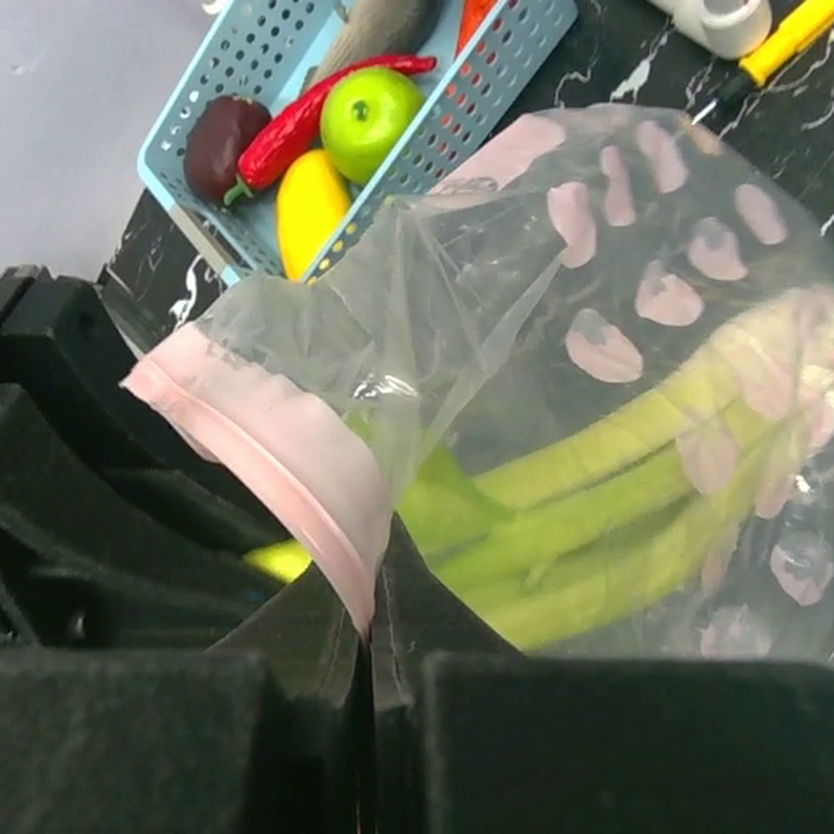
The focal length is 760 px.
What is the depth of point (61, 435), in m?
0.161
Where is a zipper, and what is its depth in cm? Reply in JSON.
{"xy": [292, 461], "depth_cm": 11.3}
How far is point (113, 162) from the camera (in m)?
0.727
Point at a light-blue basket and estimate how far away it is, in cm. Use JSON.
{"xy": [504, 49], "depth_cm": 46.1}
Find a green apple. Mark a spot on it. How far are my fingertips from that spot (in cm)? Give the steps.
Where the fingertips would meet: at (368, 521), depth ≈ 14.9 cm
Green apple: at (369, 99), depth ≈ 48.9 cm
Ahead = object depth - fingertip depth = 48.9 - 14.9 = 34.0 cm
Right of the fingertips ≈ -0.4 cm
Down from the fingertips ≈ -23.1 cm
Straight-line distance = √(ahead² + right² + down²) = √(34.0² + (-0.4)² + (-23.1)²) = 41.1 cm
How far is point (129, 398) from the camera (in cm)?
16.7
